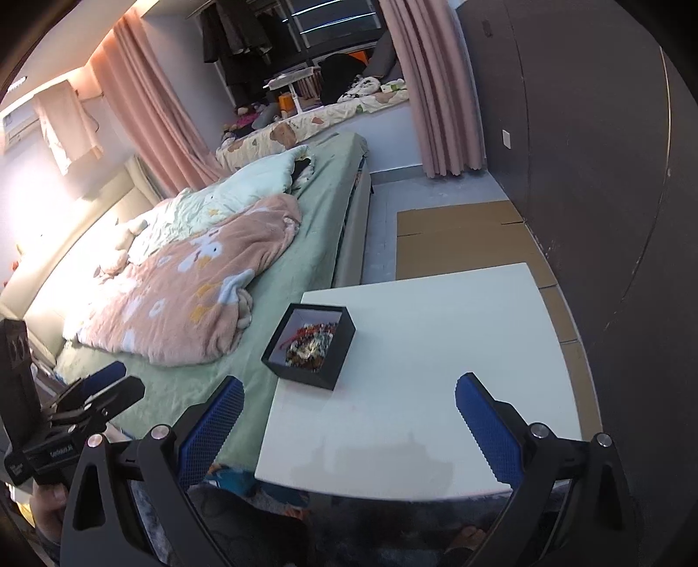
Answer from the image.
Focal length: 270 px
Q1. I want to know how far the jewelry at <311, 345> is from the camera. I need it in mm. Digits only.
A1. 417

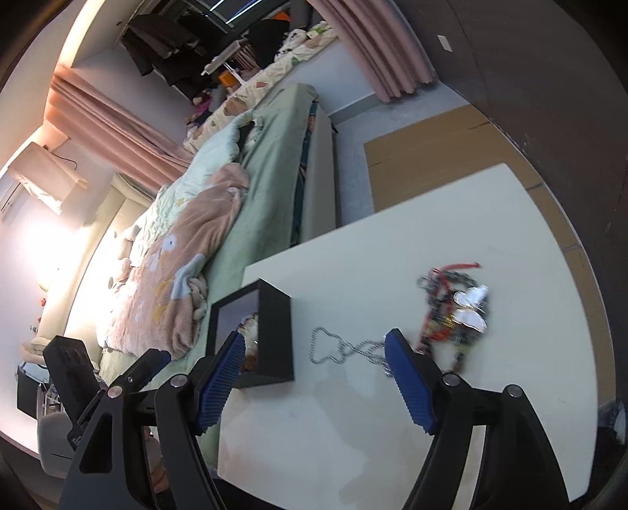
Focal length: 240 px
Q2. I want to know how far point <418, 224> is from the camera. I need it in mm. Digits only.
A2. 258

